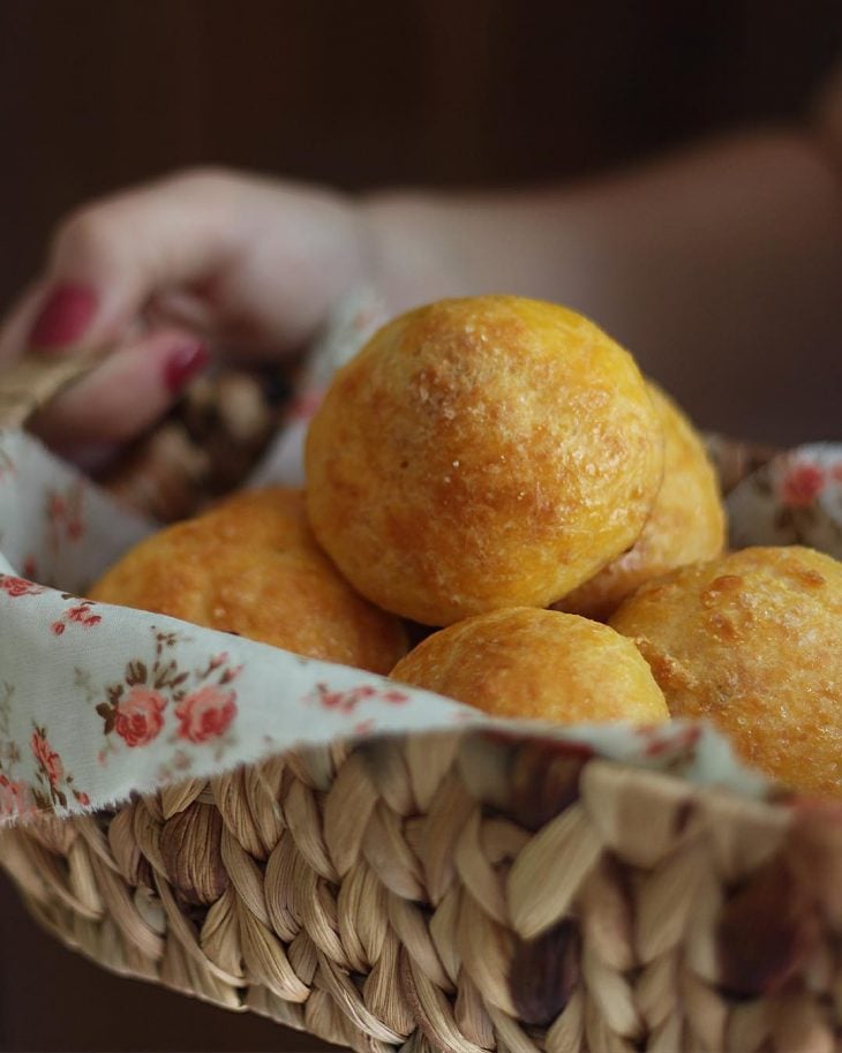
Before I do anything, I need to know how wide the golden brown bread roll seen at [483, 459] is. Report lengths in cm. approx. 7.2 centimetres
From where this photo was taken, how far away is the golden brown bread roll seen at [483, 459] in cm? approx. 34.1 centimetres
